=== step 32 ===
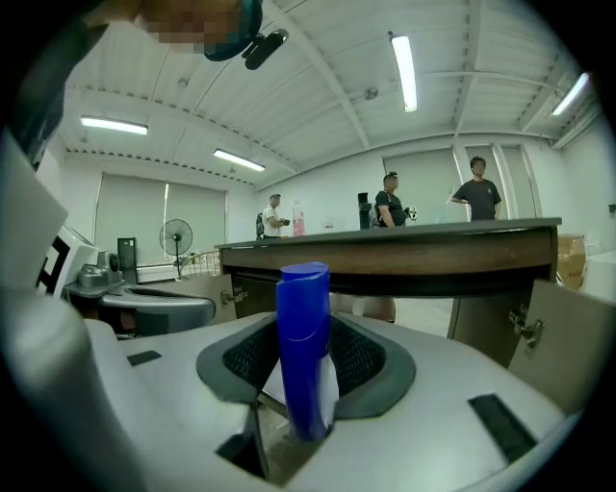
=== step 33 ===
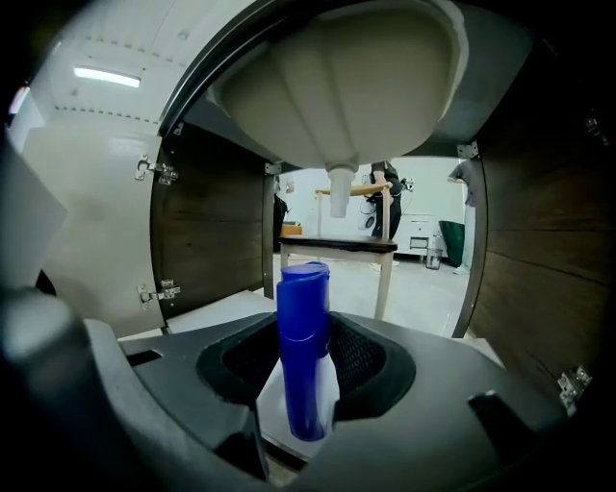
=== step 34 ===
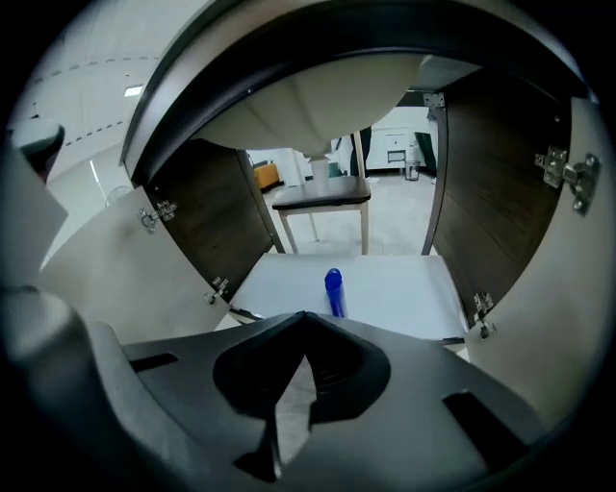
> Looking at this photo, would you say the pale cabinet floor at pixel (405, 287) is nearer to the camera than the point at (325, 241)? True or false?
True.
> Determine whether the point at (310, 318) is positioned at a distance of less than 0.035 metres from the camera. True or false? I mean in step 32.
False.
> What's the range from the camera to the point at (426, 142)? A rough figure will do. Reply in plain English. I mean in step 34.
I'd say 1.4 metres.
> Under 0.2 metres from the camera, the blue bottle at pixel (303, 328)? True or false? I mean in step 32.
True.
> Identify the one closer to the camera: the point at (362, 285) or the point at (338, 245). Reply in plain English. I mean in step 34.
The point at (362, 285) is in front.
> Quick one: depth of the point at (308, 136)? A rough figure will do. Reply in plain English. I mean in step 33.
The point at (308, 136) sits about 0.2 metres away.
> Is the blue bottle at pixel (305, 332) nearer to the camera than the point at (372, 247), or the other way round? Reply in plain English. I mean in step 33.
That would be the blue bottle at pixel (305, 332).
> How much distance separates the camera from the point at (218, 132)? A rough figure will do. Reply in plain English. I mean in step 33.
I'd estimate 0.3 metres.
